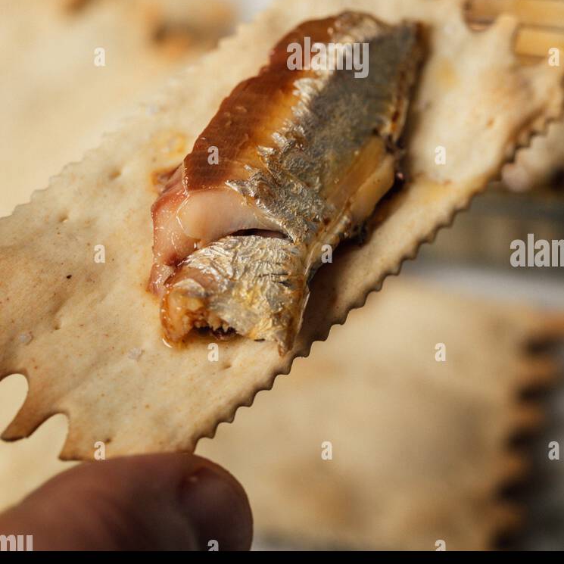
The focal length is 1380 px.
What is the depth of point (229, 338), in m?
0.21
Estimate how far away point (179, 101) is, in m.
0.23
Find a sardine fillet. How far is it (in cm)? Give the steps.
Position in the image: (283, 176)
Edge pixels: (176, 341), (384, 25)
Size in the image = √((384 - 176)² + (341 - 25)²) = 378 px
True size ≈ 6.0 cm
Depth = focal length · true size / size in the image = 1380 · 6.0 / 378 = 21.9 cm
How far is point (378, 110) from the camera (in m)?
0.23
